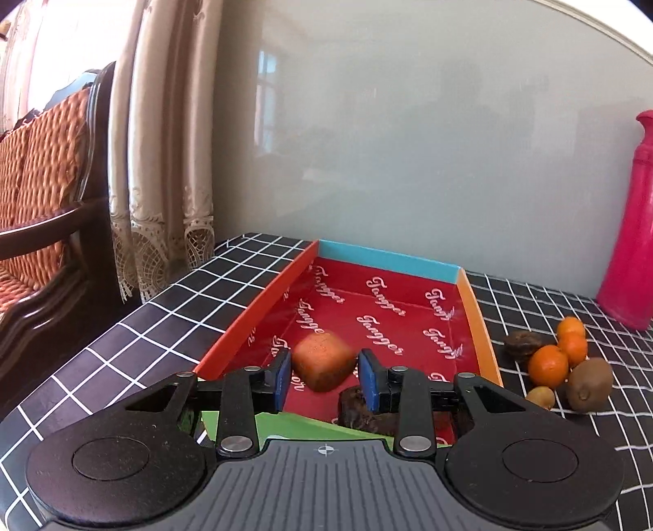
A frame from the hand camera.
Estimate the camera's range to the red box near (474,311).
Roughly 0.237 m from the viewpoint.
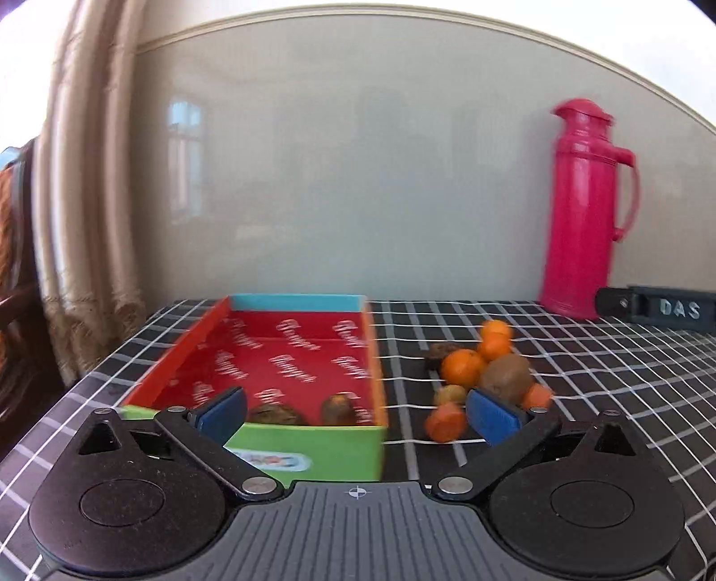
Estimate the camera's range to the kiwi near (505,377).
Roughly 0.260 m from the viewpoint.
